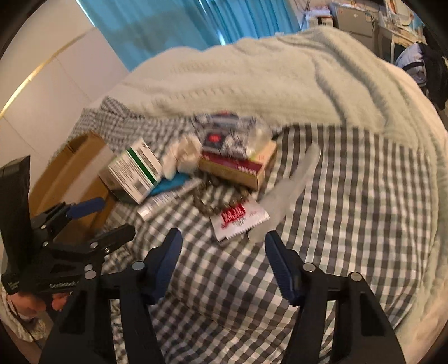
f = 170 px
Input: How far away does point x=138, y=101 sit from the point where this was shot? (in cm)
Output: ~47.9cm
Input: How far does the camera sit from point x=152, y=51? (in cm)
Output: ~94.6cm
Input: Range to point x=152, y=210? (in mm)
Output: ~230mm
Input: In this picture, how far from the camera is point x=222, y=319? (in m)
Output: ~0.165m
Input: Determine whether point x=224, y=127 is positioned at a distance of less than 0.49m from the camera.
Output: yes
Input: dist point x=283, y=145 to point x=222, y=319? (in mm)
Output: ~260mm
